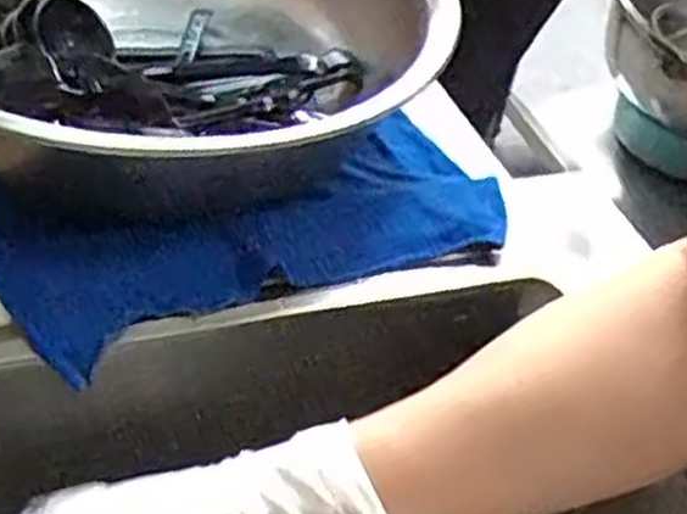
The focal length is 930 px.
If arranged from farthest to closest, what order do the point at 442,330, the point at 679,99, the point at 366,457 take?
the point at 679,99
the point at 442,330
the point at 366,457

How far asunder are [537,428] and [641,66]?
1462mm

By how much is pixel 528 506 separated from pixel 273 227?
208 millimetres

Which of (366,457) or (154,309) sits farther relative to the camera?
(154,309)

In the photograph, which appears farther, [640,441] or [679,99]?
[679,99]

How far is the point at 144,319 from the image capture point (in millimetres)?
459

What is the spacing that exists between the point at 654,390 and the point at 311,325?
0.181m

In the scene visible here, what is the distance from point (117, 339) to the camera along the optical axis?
451mm

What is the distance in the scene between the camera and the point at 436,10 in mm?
531

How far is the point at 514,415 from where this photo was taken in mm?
379

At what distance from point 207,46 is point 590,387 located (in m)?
0.392

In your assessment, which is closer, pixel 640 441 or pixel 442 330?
pixel 640 441

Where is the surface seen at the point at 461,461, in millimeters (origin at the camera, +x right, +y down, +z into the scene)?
(48, 83, 380)

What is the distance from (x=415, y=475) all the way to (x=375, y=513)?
0.022m

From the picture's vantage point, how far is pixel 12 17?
604mm

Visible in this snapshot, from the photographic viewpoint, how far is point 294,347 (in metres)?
0.497

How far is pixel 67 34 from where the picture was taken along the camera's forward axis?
59.2 centimetres

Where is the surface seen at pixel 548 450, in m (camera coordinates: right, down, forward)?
(0.083, 0.079, 0.382)

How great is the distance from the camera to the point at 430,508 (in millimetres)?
380

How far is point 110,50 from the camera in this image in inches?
24.37

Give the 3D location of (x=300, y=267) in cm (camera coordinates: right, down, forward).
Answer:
(-2.3, 0.6, 49.5)

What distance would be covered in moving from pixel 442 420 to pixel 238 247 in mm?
164

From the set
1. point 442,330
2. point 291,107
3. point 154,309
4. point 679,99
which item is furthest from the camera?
point 679,99
